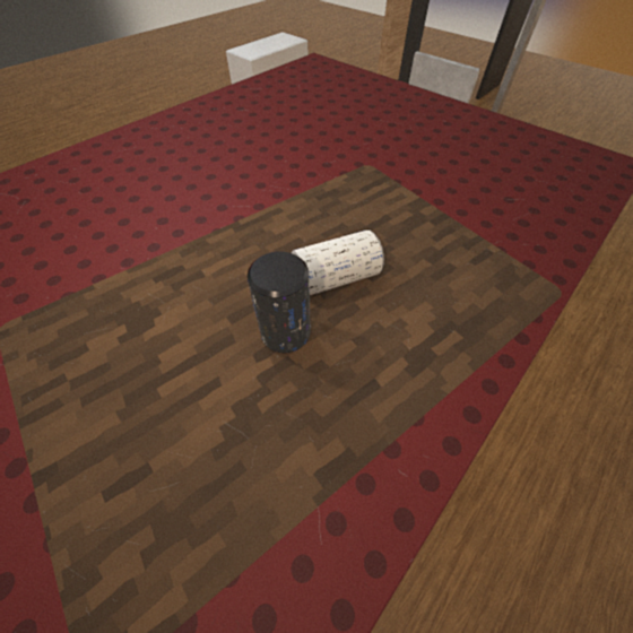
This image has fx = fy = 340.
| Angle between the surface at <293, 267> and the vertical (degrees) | 90 |
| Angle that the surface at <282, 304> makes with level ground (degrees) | 90 |
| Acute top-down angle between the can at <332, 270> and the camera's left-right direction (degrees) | 22 |
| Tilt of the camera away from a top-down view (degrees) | 36 |
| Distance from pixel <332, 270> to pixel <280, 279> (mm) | 122 |
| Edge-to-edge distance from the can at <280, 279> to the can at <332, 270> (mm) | 23 |
